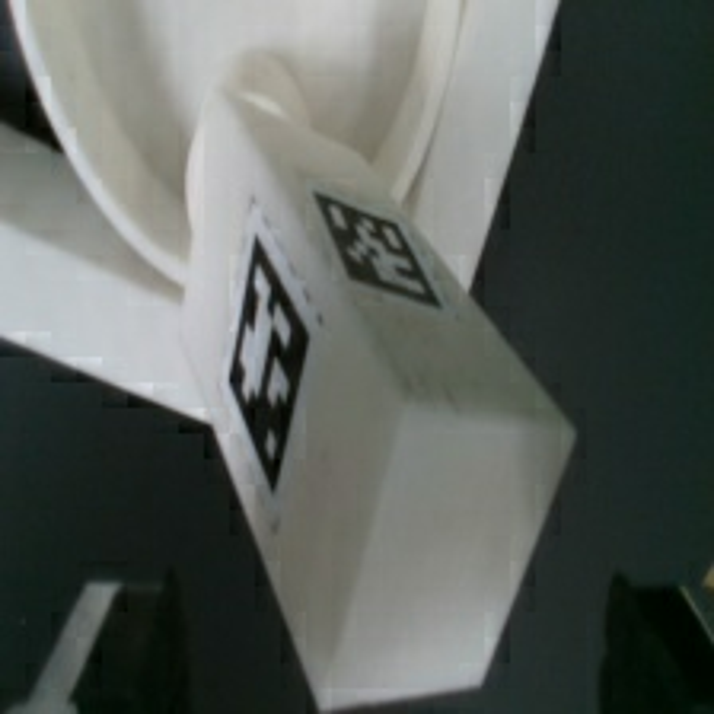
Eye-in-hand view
How wide is the plain white rectangular block at (396, 466), so I know how far to open the claw in centimeters?
5.6 centimeters.

Estimate the camera's range to the plain white rectangular block at (396, 466). (in centimeters)
7.0 centimeters.

